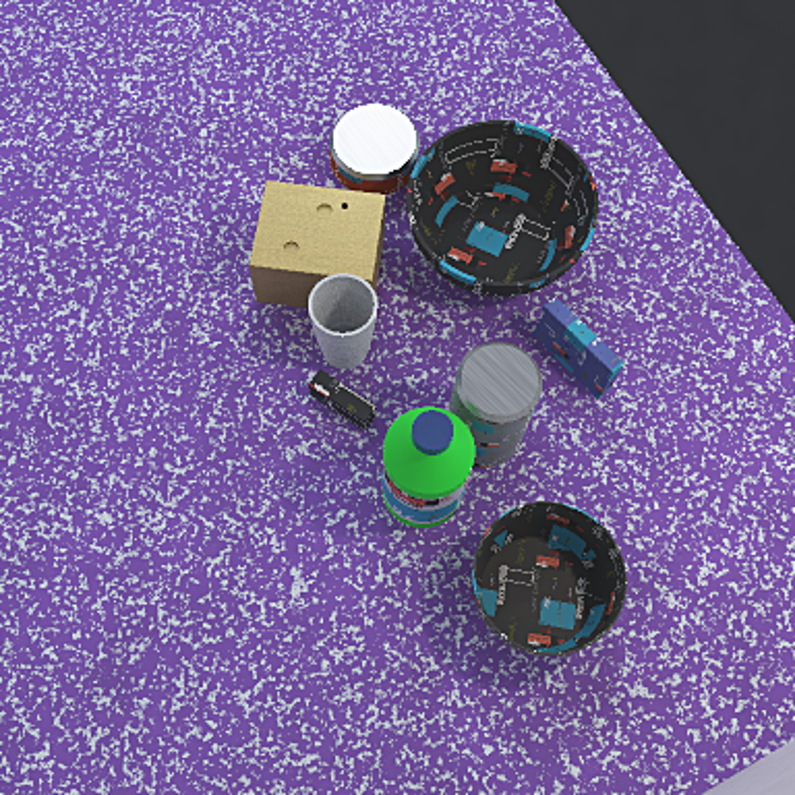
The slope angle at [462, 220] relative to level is 0°.
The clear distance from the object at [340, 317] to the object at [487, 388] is 0.082 m.
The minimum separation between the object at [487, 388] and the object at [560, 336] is 0.064 m.
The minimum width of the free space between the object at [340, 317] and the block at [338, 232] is 0.007 m.
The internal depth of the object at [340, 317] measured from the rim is 0.081 m.
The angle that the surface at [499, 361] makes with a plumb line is 90°.
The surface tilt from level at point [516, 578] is 0°.
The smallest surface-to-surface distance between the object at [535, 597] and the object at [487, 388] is 0.052 m.
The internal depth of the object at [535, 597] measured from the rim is 0.064 m.
